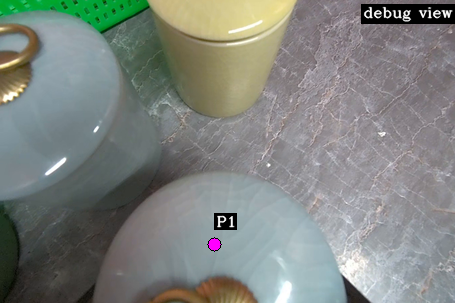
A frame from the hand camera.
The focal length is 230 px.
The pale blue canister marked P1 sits 3.8 cm from the gripper's fingertips.
